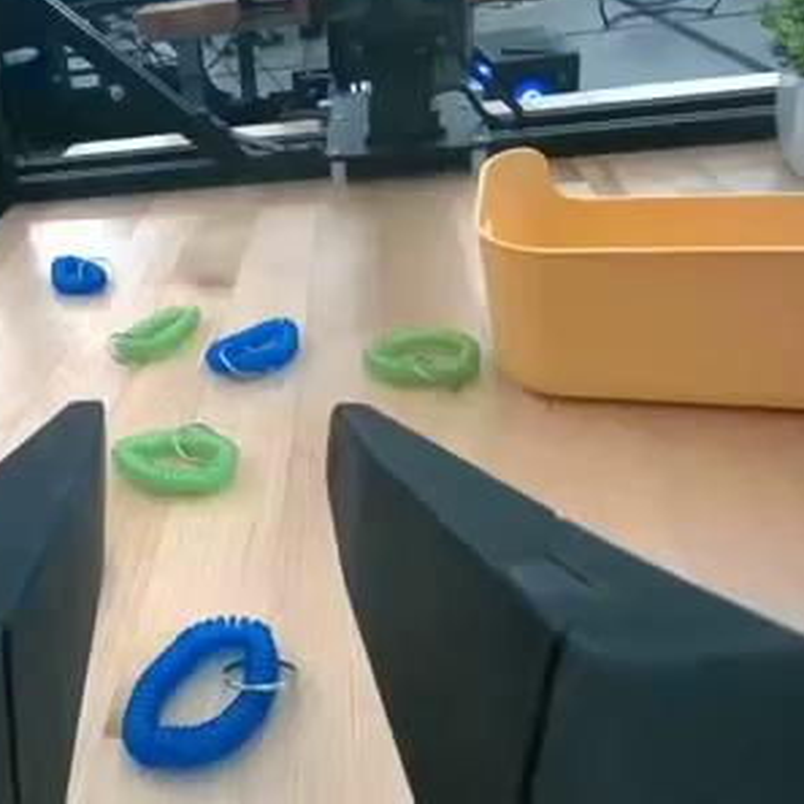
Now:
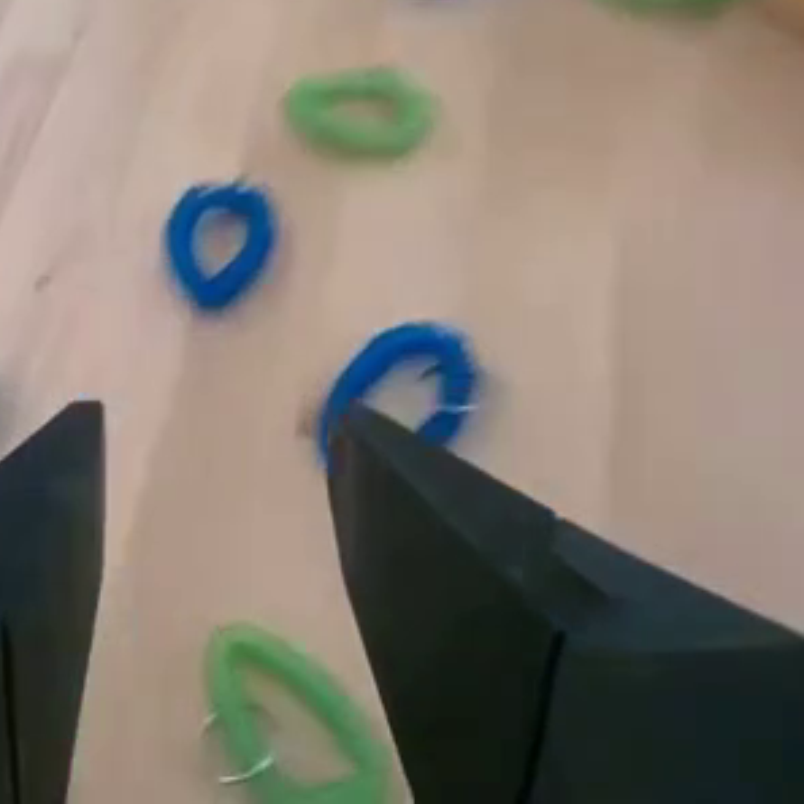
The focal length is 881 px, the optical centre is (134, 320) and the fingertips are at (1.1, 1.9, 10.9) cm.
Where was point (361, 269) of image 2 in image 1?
[174, 579]
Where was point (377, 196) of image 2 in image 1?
[189, 523]
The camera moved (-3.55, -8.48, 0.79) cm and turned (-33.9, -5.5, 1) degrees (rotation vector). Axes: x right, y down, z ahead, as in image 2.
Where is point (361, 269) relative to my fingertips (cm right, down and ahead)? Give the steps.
Match in image 1: (174, 579)
Lens distortion: small
With the camera's turn undone = (174, 579) rotated by (33.9, 5.5, -1) degrees = (262, 40)
Shift in y = 40 - 269 = -229 px
Pixels from centre = 40 - 320 = -280 px
Depth = (focal length * move down - pixels from centre * move ahead) / shift = (881 * (-8.48) - (-280) * 0.79) / (-229) = (-7470.88 - (-221.2)) / (-229) = -7249.68 / (-229) = 31.7 cm
Right of the camera = (x - centre x) * depth / focal length = (361 - 134) * 31.7 / 881 = 8.2 cm
Down from the camera = (y - centre y) * depth / focal length = (269 - 320) * 31.7 / 881 = -1.8 cm
From the fingertips = (right, down, depth) - fingertips = (8.2, -1.8, 31.7) - (1.1, 1.9, 10.9) = (7.1, -3.7, 20.8) cm
If I closed now, would that point be between the fingertips? no
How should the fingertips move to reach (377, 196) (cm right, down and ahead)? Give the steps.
Match in image 1: (189, 523)
Lens distortion: small
With the camera's turn undone = (189, 523) rotated by (33.9, 5.5, -1) degrees = (280, -20)
Shift in y = -20 - 196 = -216 px
Pixels from centre = -20 - 320 = -340 px
Depth = (focal length * move down - pixels from centre * move ahead) / shift = (881 * (-8.48) - (-340) * 0.79) / (-216) = (-7470.88 - (-268.6)) / (-216) = -7202.28 / (-216) = 33.3 cm
Right of the camera = (x - centre x) * depth / focal length = (377 - 134) * 33.3 / 881 = 9.2 cm
Down from the camera = (y - centre y) * depth / focal length = (196 - 320) * 33.3 / 881 = -4.7 cm
From the fingertips = (right, down, depth) - fingertips = (9.2, -4.7, 33.3) - (1.1, 1.9, 10.9) = (8.1, -6.6, 22.4) cm
If I closed now, would that point be between the fingertips? no
